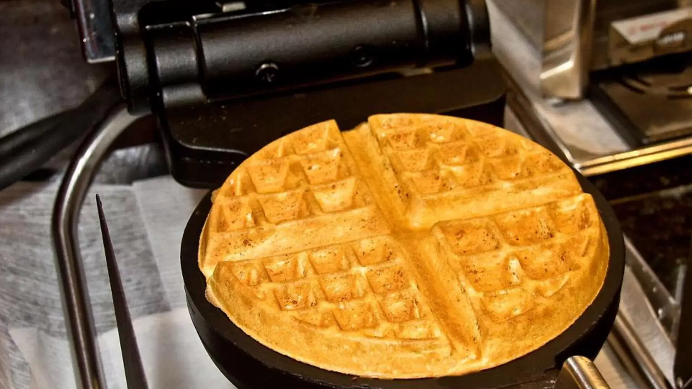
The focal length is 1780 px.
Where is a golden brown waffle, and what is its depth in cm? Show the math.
Location: (404, 245)
Endpoints: (202, 245), (606, 245)
Size in the image = 606 - 202 = 404 px
Actual size ≈ 18.1 cm
Distance from the camera = focal length * actual size / size in the image = 1780 * 18.1 / 404 = 79.7 cm
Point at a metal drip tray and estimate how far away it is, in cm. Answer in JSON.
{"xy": [686, 94], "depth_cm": 106.4}
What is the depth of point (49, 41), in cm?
112.5
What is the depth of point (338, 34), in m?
0.887
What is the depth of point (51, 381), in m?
0.912
